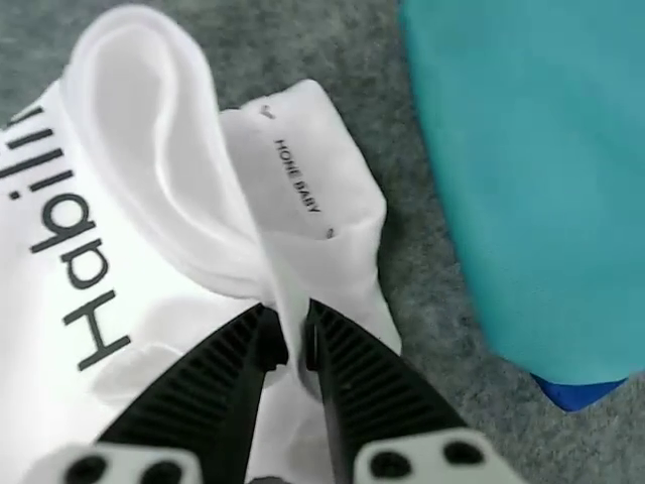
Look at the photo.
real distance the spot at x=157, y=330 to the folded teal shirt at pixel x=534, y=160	14 cm
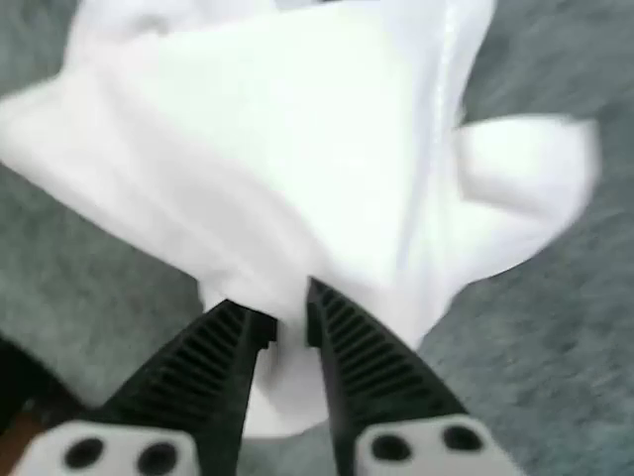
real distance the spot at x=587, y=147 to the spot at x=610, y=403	14 cm
